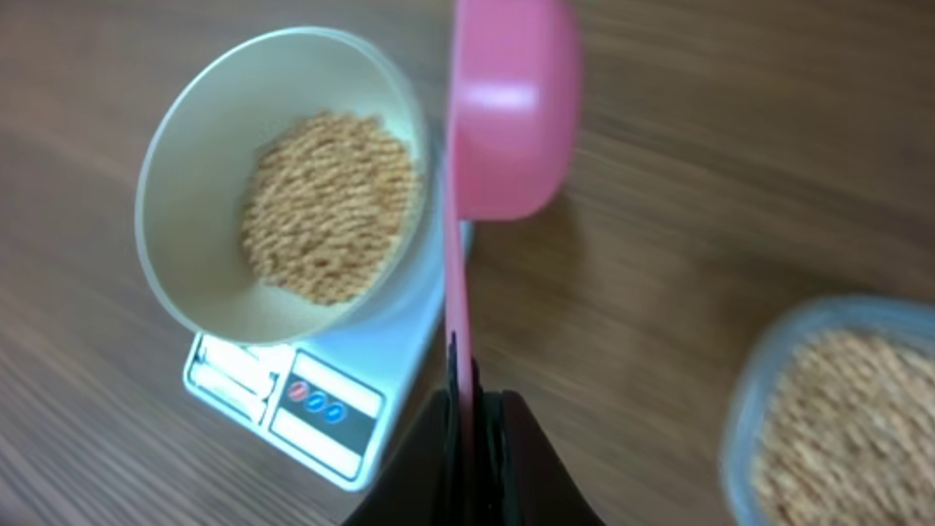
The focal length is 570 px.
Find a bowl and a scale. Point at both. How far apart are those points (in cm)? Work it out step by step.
Bowl: pixel (305, 71), depth ≈ 32.9 cm
Scale: pixel (314, 391), depth ≈ 34.1 cm
Offset across the image ≈ 19.0 cm
Depth offset = 34.1 − 32.9 = 1.2 cm
Total distance = √(offset across the image² + depth offset²) = √(19.0² + 1.2²) = 19.0 cm
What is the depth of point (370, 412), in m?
0.327
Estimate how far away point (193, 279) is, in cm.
31.1
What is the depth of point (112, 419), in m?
0.403
